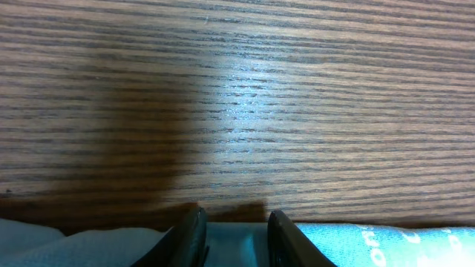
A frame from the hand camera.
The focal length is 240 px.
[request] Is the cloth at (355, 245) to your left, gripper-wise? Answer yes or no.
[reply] No
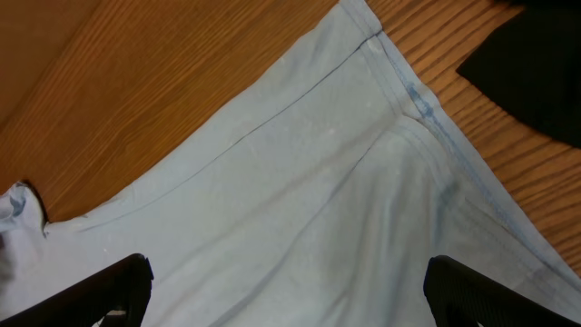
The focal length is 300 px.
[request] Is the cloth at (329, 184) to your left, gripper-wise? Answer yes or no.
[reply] No
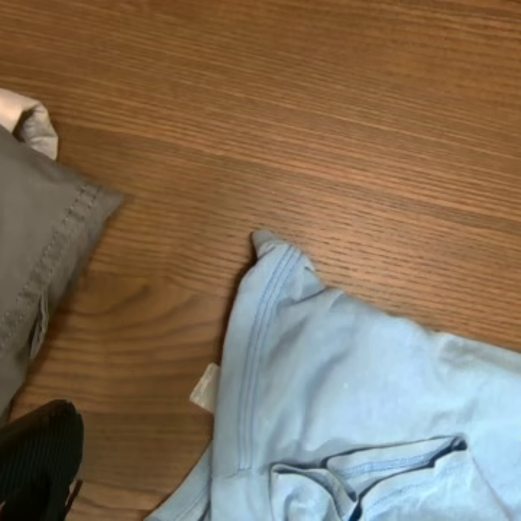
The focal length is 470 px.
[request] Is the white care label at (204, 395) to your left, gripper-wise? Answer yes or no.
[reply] Yes
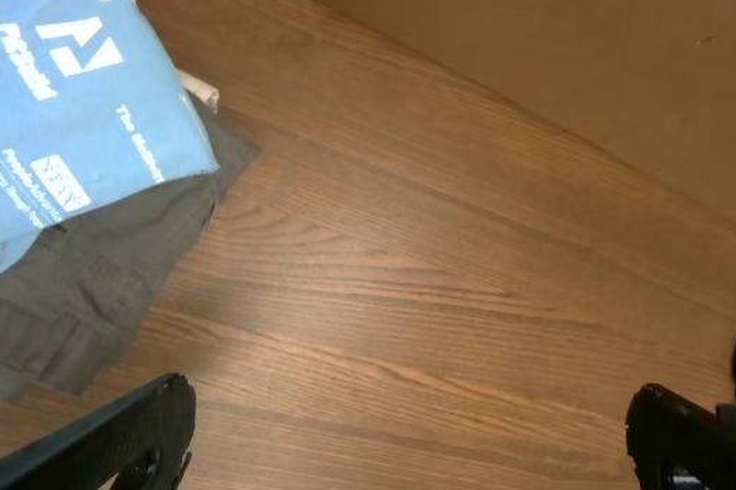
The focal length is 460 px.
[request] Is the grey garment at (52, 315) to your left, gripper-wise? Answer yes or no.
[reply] Yes
